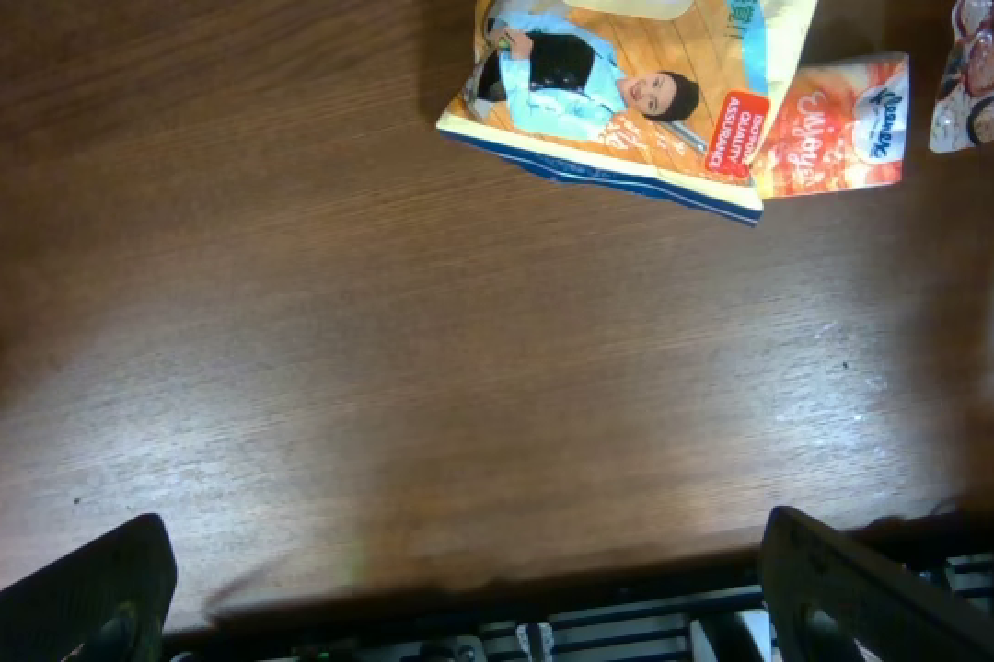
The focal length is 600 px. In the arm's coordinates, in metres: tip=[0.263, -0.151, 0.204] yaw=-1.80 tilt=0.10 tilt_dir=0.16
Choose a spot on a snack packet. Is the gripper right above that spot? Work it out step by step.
Snack packet: pixel (623, 100)
Where the gripper would land: (487, 247)
Error right in the picture ~ 0.049 m
Error up in the picture ~ 0.069 m
Picture right, in the arm's axes = (cos(yaw), sin(yaw)) = (cos(-1.80), sin(-1.80)) = (-0.227, -0.974)
Picture up, in the arm's axes = (-sin(yaw), cos(yaw)) = (0.974, -0.227)
Move = error right * picture right + error up * picture up = 0.049 * (-0.227, -0.974) + 0.069 * (0.974, -0.227) = (0.056, -0.063) m
Target = tip + move = (0.263, -0.151) + (0.056, -0.063) = (0.319, -0.214) m
Length of the move = sqrt(0.056**2 + (-0.063)**2) = 0.084 m
Lined up (within 0.02 m)? 0.084 >= 0.02, so no
